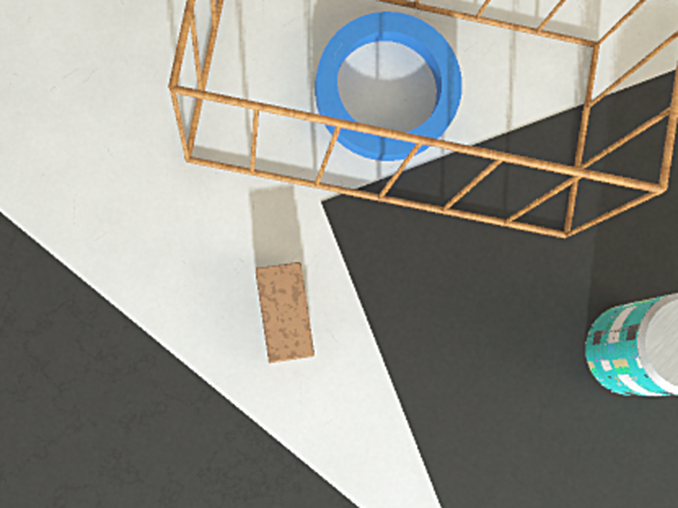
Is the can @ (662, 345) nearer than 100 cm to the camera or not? Yes.
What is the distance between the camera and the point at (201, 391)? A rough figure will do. About 160 cm.
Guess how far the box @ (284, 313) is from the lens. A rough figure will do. About 82 cm.
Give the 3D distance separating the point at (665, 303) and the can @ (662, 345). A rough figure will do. About 3 cm.
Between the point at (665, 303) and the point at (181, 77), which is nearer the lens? The point at (665, 303).
